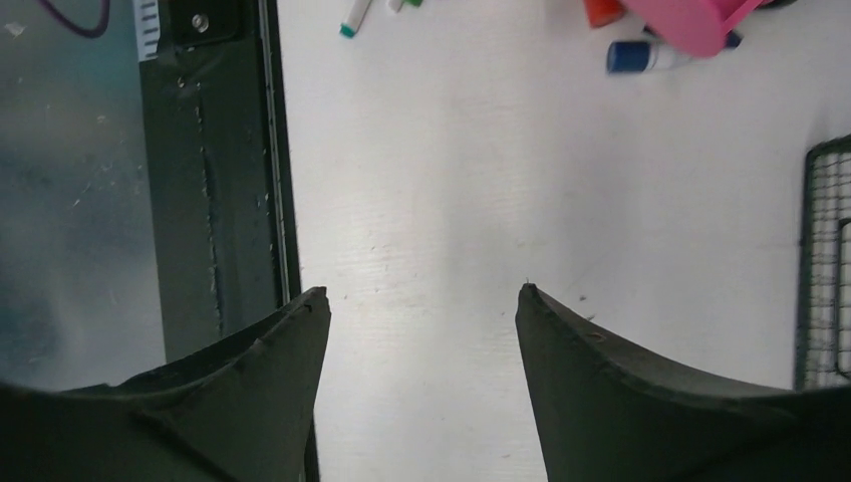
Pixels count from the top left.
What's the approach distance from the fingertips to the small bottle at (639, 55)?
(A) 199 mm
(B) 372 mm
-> (A) 199 mm
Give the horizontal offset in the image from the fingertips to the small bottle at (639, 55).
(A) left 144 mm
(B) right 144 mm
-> (B) right 144 mm
